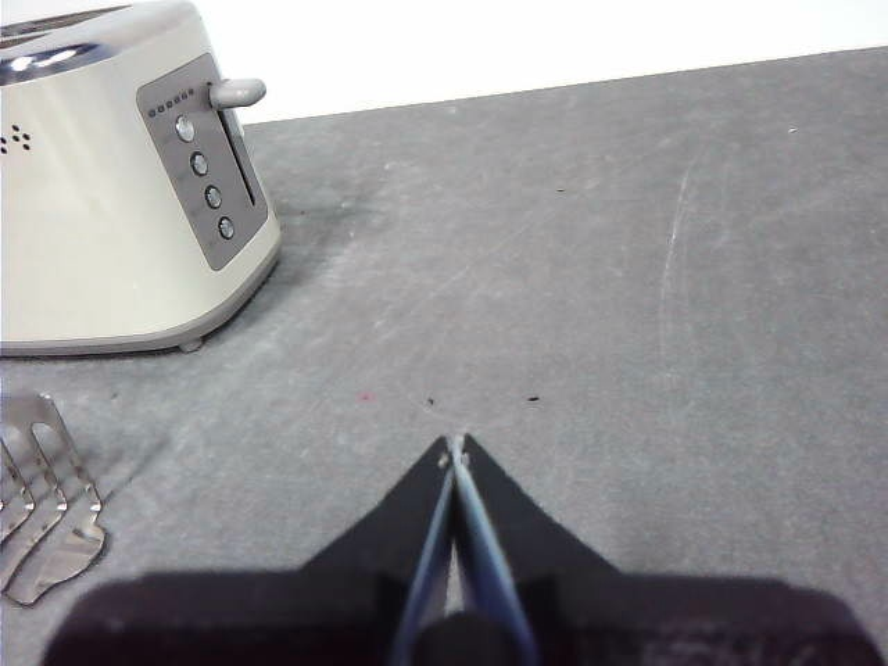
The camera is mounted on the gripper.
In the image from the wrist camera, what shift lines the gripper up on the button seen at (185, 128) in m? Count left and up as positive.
[0.151, 0.050]

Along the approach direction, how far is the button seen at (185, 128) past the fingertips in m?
0.265

